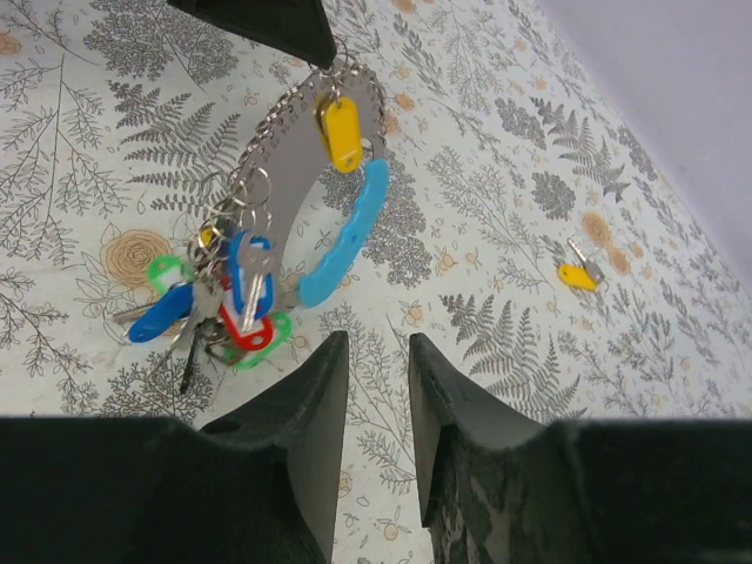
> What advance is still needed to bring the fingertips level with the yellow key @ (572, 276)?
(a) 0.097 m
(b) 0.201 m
(b) 0.201 m
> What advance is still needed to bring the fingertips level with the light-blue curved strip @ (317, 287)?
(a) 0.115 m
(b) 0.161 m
(a) 0.115 m
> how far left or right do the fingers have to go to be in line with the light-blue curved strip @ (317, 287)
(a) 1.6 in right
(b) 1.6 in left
(b) 1.6 in left
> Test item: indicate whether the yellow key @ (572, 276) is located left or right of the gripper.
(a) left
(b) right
(b) right
